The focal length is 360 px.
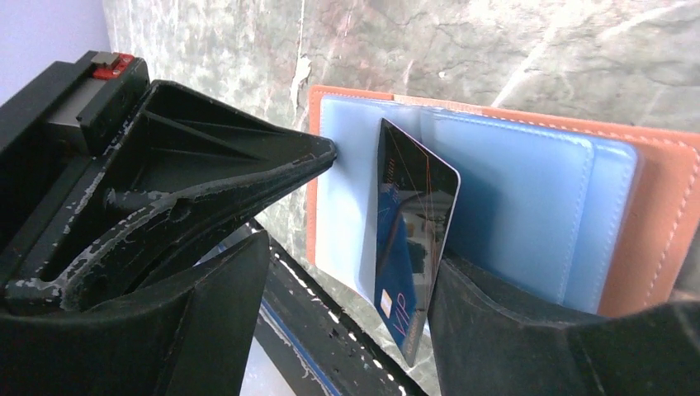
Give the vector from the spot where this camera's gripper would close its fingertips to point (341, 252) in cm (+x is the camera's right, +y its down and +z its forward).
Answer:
(-0.2, 1.0, 3.7)

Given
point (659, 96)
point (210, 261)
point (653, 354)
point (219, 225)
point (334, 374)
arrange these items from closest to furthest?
point (653, 354)
point (659, 96)
point (210, 261)
point (219, 225)
point (334, 374)

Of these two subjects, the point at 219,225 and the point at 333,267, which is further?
the point at 333,267

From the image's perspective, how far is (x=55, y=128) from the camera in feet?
0.341

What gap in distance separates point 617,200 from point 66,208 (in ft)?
0.476

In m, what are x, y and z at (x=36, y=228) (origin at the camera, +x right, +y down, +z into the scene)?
(-0.080, 0.008, 0.088)

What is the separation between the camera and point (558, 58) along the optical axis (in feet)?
0.335

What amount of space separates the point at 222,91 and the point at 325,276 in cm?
16.4

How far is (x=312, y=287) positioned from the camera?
243mm

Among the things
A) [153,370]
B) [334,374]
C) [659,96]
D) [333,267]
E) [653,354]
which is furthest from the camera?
[334,374]

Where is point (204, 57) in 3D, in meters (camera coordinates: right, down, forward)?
(-0.123, -0.113, 0.289)

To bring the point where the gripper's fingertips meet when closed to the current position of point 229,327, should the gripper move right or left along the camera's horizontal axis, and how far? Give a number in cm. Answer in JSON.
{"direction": "left", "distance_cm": 3.1}

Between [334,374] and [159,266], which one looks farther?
[334,374]

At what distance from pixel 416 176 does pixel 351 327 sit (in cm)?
13.2

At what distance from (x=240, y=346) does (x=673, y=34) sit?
0.145 metres

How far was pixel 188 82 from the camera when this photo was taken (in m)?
0.327

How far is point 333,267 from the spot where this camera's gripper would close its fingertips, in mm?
51

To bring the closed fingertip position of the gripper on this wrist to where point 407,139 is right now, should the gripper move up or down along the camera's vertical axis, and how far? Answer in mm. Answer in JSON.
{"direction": "up", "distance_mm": 39}

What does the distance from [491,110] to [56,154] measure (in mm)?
139

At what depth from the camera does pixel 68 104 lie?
111mm

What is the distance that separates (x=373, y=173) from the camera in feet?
0.505

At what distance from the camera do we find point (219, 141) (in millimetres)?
145

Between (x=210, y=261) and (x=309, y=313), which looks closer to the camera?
(x=210, y=261)

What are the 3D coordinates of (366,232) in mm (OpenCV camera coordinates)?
(4, 17, 166)

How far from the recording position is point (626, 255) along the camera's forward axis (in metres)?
0.097

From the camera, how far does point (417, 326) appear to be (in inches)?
5.09

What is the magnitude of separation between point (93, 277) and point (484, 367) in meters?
0.095
